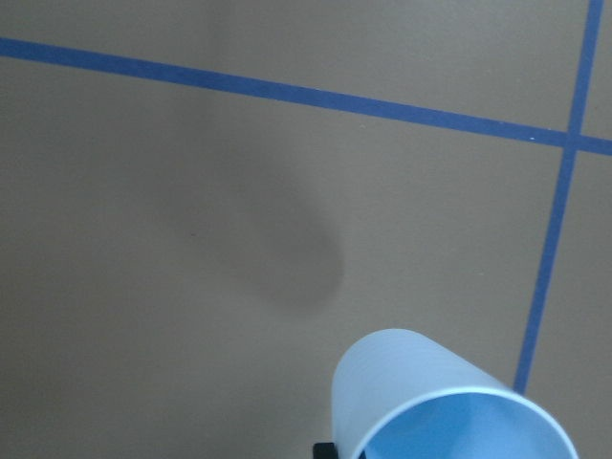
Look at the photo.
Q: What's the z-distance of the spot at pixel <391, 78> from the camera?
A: 27.1 cm.
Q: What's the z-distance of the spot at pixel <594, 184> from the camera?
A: 29.7 cm.
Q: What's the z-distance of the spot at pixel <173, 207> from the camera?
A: 26.5 cm.
